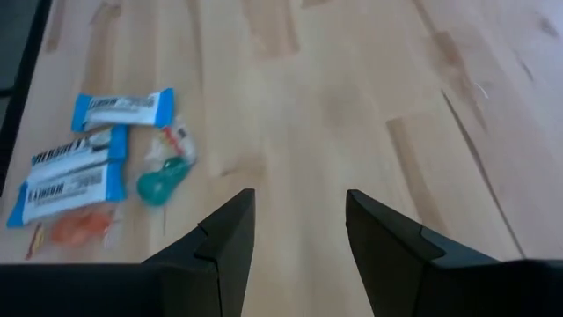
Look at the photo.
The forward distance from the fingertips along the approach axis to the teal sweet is 3.5 inches.
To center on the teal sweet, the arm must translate left.
